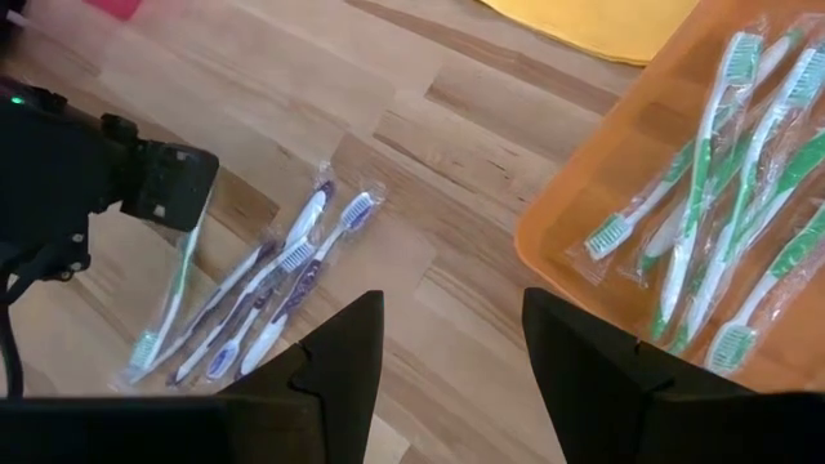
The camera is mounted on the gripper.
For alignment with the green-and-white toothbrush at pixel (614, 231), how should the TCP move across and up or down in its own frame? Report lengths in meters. right by 0.111 / down by 0.036
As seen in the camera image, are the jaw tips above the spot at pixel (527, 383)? yes
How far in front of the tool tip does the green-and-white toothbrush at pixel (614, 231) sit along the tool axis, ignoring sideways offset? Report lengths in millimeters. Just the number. 151
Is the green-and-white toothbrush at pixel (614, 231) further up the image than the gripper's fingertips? yes
